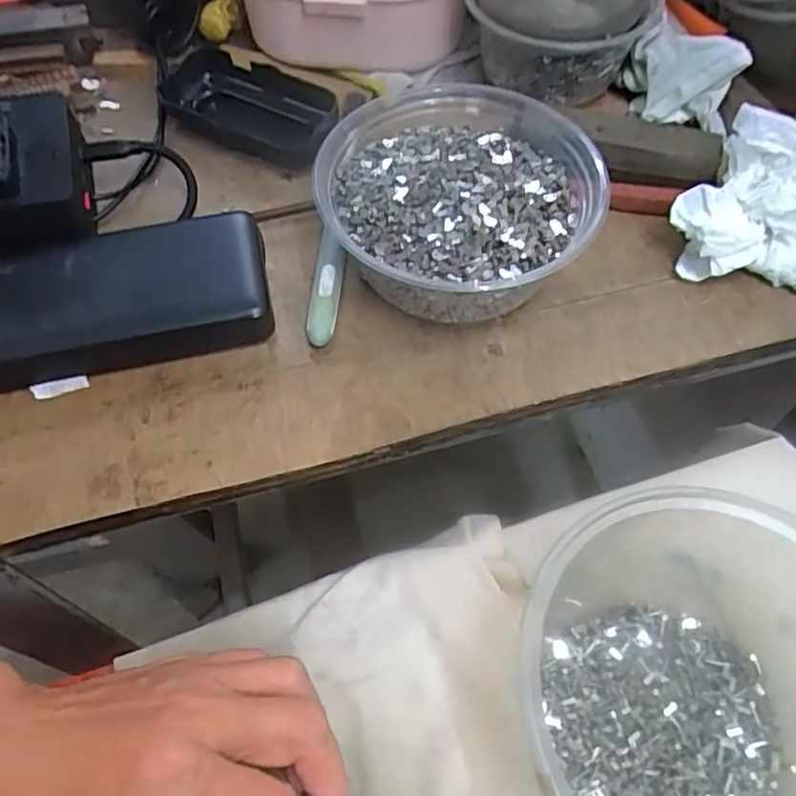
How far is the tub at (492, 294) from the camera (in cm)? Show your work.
Opposite edges: (313, 194), (611, 194)
Physical size ~ 15.4 cm
Size in pixels = 611 - 313 = 298 px
Focal length ~ 670 px
Depth = focal length * physical size / size in pixels = 670 * 15.4 / 298 = 34.6 cm
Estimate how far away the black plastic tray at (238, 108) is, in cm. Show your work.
Opposite edges: (167, 75), (324, 140)
Physical size ~ 10.3 cm
Size in pixels = sqrt((324 - 167)**2 + (140 - 75)**2) = 170 px
Depth = focal length * physical size / size in pixels = 670 * 10.3 / 170 = 40.6 cm
